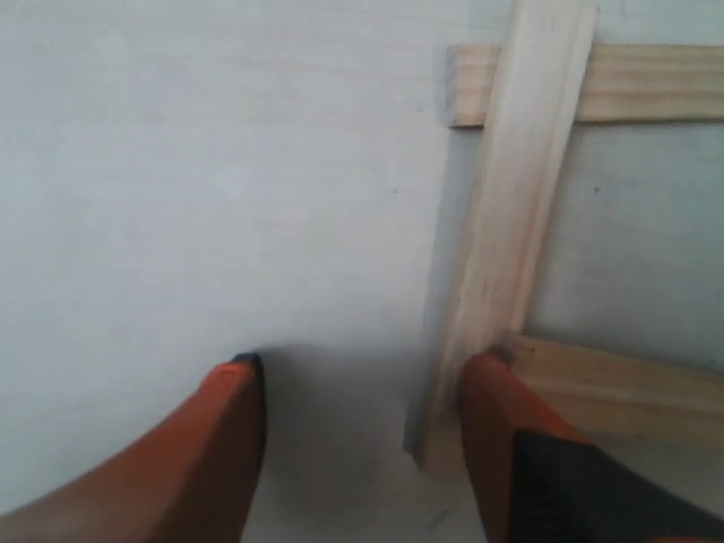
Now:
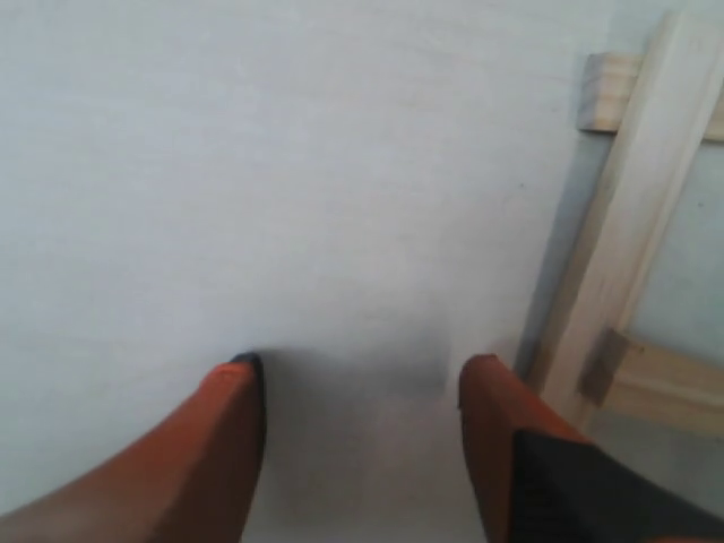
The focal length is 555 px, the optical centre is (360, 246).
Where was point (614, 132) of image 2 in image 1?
[481, 126]
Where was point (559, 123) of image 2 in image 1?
[428, 121]
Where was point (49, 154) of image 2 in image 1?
out of view
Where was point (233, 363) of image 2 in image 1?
on the gripper
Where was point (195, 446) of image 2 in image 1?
on the gripper
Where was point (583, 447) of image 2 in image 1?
on the gripper
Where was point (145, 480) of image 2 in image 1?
on the gripper
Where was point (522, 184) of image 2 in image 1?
[397, 190]
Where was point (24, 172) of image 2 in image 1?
out of view
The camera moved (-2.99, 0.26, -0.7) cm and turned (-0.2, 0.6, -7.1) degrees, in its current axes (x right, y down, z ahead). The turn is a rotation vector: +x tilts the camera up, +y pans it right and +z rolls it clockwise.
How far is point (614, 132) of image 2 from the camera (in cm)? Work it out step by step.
Same point in image 1: (481, 126)
Lens distortion: small
Without the rotation = (481, 126) rotated by (0.2, -0.6, 7.1) degrees = (489, 140)
Shift in x = 489 - 614 = -125 px
Pixels from centre = 489 - 360 = 129 px
Depth = (focal length * move right - pixels from centre * move ahead) / shift = (555 * (-2.99) - 129 * (-0.7)) / (-125) = (-1659.45 - (-90.3)) / (-125) = -1569.15 / (-125) = 12.6 cm
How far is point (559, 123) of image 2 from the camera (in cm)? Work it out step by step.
Same point in image 1: (428, 121)
Lens distortion: small
Without the rotation = (428, 121) rotated by (0.2, -0.6, 7.1) degrees = (437, 128)
Shift in x = 437 - 559 = -122 px
Pixels from centre = 437 - 360 = 77 px
Depth = (focal length * move right - pixels from centre * move ahead) / shift = (555 * (-2.99) - 77 * (-0.7)) / (-122) = (-1659.45 - (-53.9)) / (-122) = -1605.55 / (-122) = 13.2 cm
